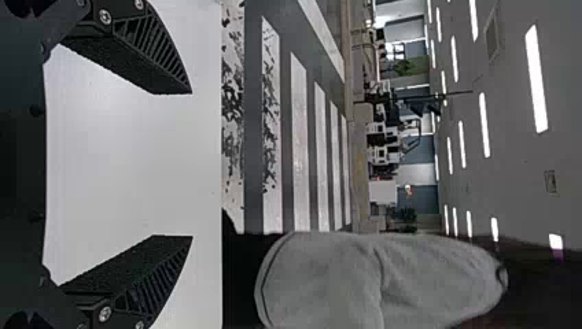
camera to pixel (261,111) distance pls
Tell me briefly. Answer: From the lens, pixel (261,111) is about 2.62 metres away.
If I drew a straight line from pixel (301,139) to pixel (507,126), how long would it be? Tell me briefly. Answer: A string stretched from pixel (301,139) to pixel (507,126) would measure 3.33 metres.
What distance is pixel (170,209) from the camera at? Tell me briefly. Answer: The estimated depth of pixel (170,209) from the camera is 0.54 metres.
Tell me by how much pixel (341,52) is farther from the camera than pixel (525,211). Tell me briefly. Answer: The depth gap between pixel (525,211) and the farther pixel (341,52) is 2.46 metres.
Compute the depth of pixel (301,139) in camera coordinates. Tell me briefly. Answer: The distance from the camera to pixel (301,139) is 3.61 metres.
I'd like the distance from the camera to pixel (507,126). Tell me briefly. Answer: The z-distance from the camera to pixel (507,126) is 4.54 metres.
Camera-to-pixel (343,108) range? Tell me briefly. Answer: Measured from the camera, pixel (343,108) is 6.36 metres away.
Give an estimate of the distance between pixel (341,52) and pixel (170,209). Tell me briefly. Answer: A string stretched from pixel (341,52) to pixel (170,209) would measure 6.60 metres.
